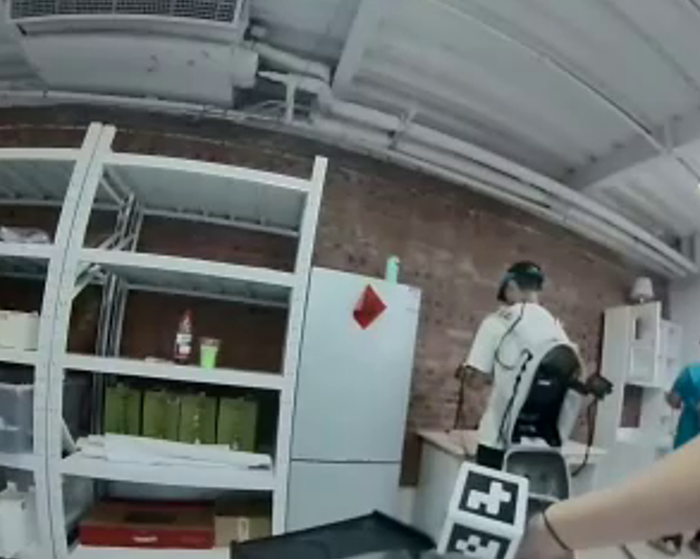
The distance between the lens and the surface at (326,414) is 1.51 meters.
The distance between the lens and the surface at (206,447) is 1.50 meters.
The distance between the lens and the surface at (574,330) is 2.73 meters.
The distance between the lens and the surface at (134,199) is 2.00 meters.
The distance between the lens and the surface at (134,464) is 1.26 meters.
The distance between the lens and the surface at (347,510) is 1.43 meters.
